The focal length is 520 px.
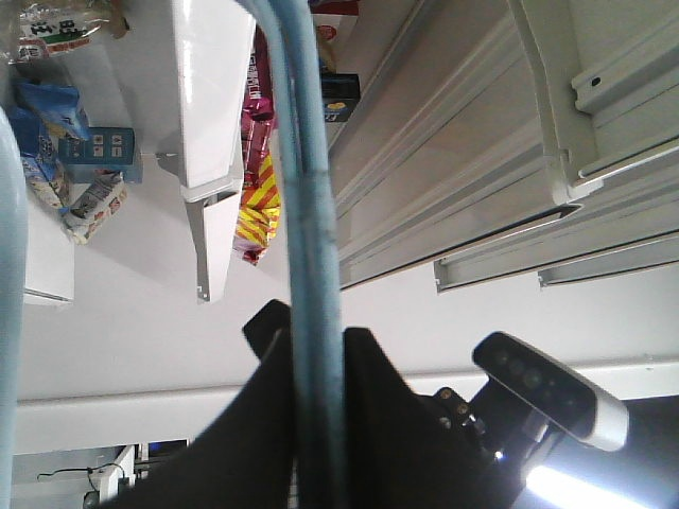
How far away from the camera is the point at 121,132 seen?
1074 millimetres

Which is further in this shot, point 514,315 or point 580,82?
point 514,315

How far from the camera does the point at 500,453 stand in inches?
10.48

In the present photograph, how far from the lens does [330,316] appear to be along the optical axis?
9.4 centimetres

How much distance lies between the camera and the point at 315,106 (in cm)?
9.5

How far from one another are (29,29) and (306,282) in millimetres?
687

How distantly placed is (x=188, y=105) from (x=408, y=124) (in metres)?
0.562

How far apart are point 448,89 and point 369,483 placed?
612mm

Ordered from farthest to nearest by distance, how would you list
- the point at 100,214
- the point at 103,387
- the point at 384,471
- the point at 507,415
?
the point at 103,387
the point at 100,214
the point at 507,415
the point at 384,471

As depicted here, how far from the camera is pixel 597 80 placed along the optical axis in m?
0.413

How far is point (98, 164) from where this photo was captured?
105.3 centimetres

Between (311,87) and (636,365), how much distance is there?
1756 mm

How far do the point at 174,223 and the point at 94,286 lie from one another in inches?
9.78

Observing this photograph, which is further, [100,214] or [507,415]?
[100,214]

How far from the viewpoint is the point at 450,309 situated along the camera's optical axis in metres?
1.413

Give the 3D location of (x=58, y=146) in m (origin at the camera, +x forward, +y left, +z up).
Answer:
(1.041, 0.539, 0.164)

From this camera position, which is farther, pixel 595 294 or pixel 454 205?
pixel 595 294

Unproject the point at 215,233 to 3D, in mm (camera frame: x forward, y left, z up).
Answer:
(462, 101, -4)

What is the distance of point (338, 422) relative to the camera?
113mm

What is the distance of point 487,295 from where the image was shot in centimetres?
143.9

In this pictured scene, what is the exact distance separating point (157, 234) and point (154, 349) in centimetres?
29.2

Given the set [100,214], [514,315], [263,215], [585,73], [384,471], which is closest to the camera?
[384,471]

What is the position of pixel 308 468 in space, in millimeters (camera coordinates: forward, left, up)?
(87, 4, -40)
